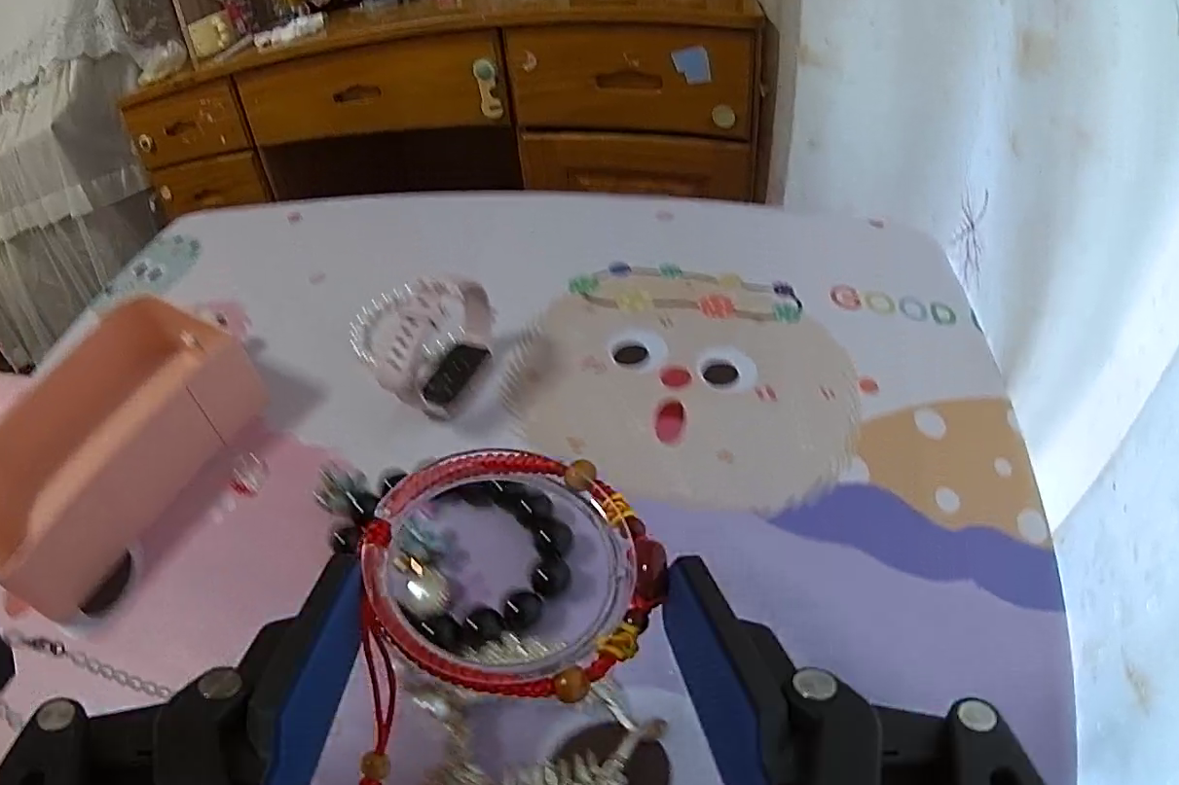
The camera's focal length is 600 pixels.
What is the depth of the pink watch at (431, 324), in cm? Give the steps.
Real size ~ 5.8 cm
Edge pixels: (386, 389), (463, 280)
Size in pixels = sqrt((463 - 386)**2 + (389 - 280)**2) = 133 px
Depth = focal length * real size / size in pixels = 600 * 5.8 / 133 = 26.2 cm
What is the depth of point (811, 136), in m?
0.39
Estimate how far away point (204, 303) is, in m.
0.38
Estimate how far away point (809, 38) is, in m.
0.34
